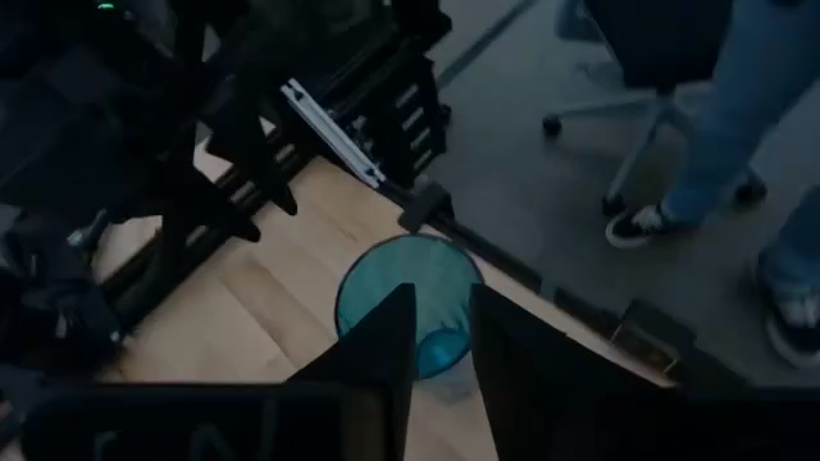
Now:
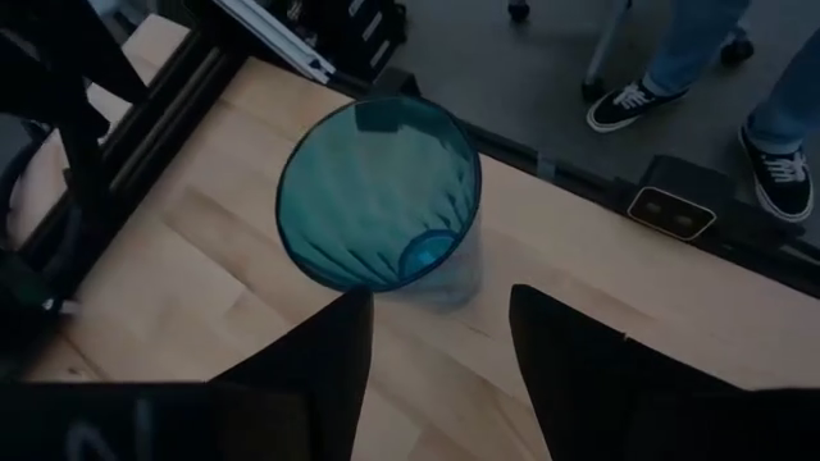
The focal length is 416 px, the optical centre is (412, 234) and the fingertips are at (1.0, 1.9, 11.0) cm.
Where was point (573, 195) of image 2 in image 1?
[569, 315]
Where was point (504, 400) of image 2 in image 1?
out of view
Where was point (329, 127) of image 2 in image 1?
[381, 251]
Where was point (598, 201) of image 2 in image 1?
[590, 324]
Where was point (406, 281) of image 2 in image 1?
[424, 375]
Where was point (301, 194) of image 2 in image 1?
[356, 296]
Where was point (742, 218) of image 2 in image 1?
[697, 364]
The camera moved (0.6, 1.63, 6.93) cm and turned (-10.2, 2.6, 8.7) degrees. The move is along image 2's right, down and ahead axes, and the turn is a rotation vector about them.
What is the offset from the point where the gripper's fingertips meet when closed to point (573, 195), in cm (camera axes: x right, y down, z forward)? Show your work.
In image 1: (569, 315)
Lens distortion: small
With the camera's turn undone = (569, 315) rotated by (10.2, -2.6, -8.7) degrees = (550, 217)
Parallax in x = 550 - 573 = -23 px
Pixels from centre = 550 - 412 = 138 px
Depth = (focal length * move right - pixels from centre * move ahead) / parallax = (416 * 0.6 - 138 * 6.93) / (-23) = (249.6 - 956.34) / (-23) = -706.74 / (-23) = 30.7 cm
Right of the camera = (x - centre x) * depth / focal length = (573 - 412) * 30.7 / 416 = 11.9 cm
Down from the camera = (y - centre y) * depth / focal length = (195 - 234) * 30.7 / 416 = -2.9 cm
Offset = (right, down, depth) - fingertips = (11.9, -2.9, 30.7) - (1.0, 1.9, 11.0) = (10.9, -4.8, 19.7) cm
Is that point where the fingertips would close? no
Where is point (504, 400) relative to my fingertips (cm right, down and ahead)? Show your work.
In image 1: out of view, so can't triangulate
Estimated depth: about 27.7 cm
Right of the camera = (x - centre x) * depth / focal length = (504 - 412) * 27.7 / 416 = 6.1 cm
Down from the camera = (y - centre y) * depth / focal length = (400 - 234) * 27.7 / 416 = 11.1 cm
Offset = (right, down, depth) - fingertips = (6.1, 11.1, 27.7) - (1.0, 1.9, 11.0) = (5.1, 9.2, 16.7) cm
Is that point where the fingertips would close? no
